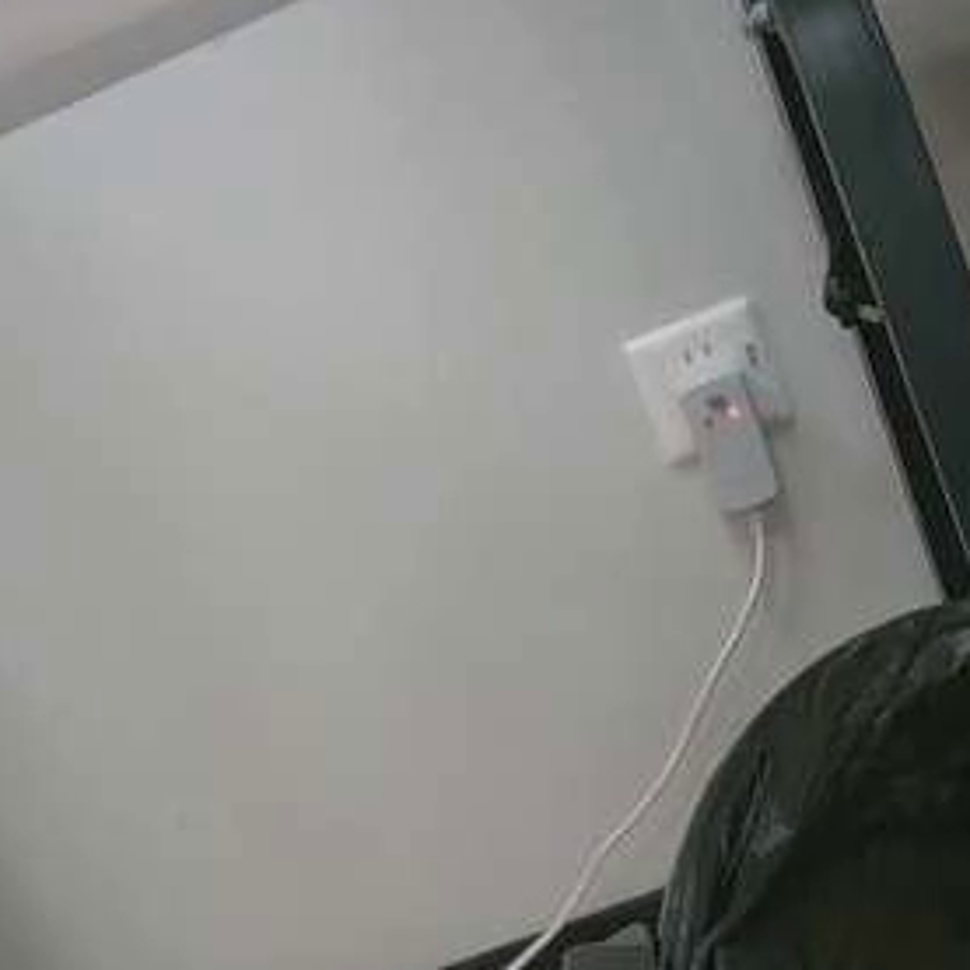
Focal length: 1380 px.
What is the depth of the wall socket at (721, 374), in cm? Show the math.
Real span ~ 8.4 cm
Opposite edges: (646, 405), (769, 356)
Span in pixels = sqrt((769 - 646)**2 + (405 - 356)**2) = 132 px
Distance = focal length * real span / span in pixels = 1380 * 8.4 / 132 = 87.8 cm
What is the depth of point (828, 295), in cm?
70.6
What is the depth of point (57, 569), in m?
0.908
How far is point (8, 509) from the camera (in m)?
0.893
